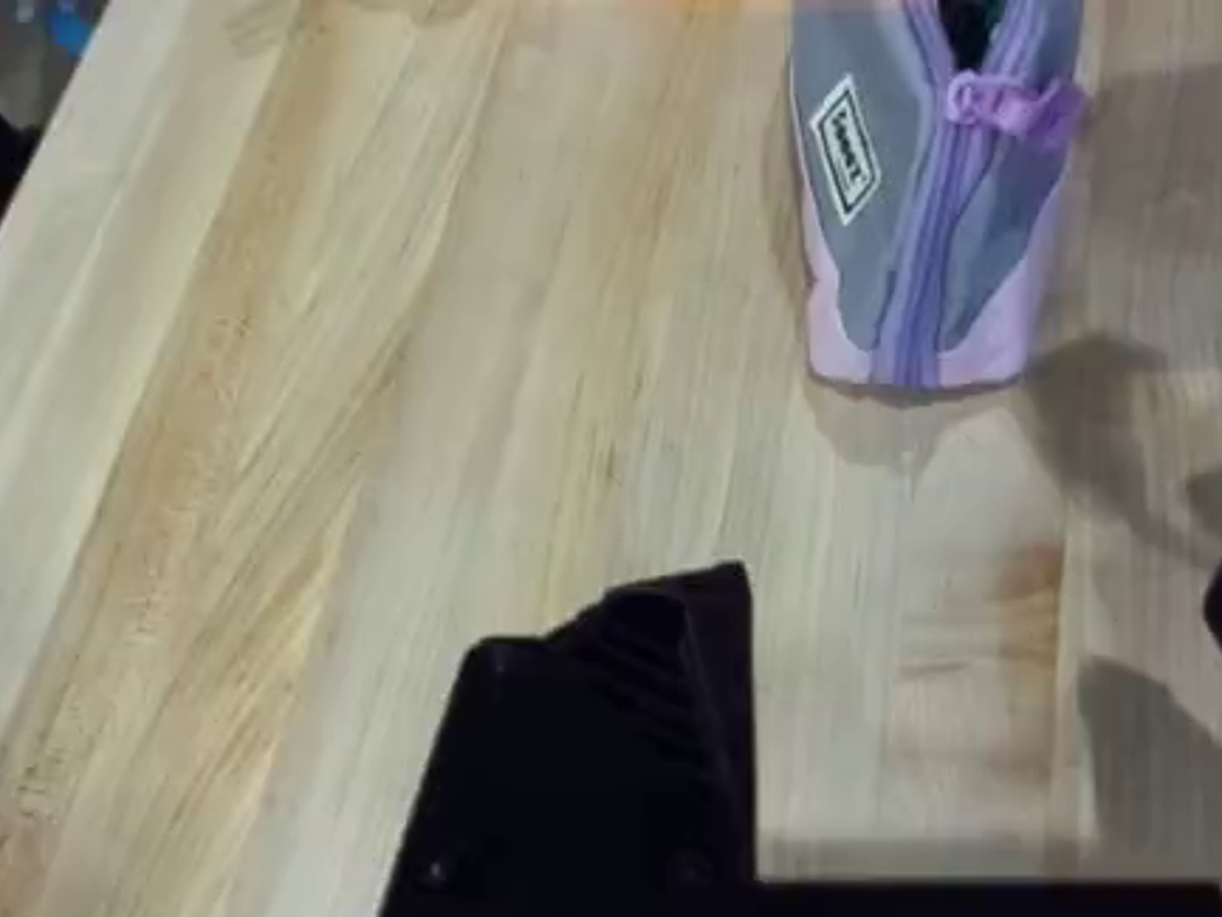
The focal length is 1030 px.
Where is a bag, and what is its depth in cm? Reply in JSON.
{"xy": [935, 88], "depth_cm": 26.2}
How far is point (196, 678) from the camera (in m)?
0.325
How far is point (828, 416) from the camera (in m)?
0.335
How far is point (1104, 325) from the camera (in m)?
0.337
